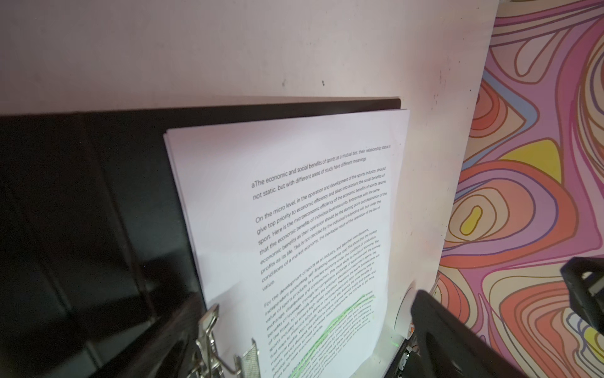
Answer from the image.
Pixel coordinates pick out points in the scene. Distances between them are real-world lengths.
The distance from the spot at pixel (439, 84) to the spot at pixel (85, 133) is three hundred sixty-two millimetres.
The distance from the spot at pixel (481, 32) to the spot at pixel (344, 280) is four hundred eighty-nine millimetres.
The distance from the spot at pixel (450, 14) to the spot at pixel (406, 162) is one hundred seventy-nine millimetres.
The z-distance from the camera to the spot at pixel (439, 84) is two hundred ninety-two millimetres.
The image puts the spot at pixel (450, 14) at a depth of two hundred sixty-three millimetres.
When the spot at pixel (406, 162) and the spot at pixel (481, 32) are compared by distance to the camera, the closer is the spot at pixel (406, 162).
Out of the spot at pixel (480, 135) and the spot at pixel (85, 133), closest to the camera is the spot at pixel (85, 133).
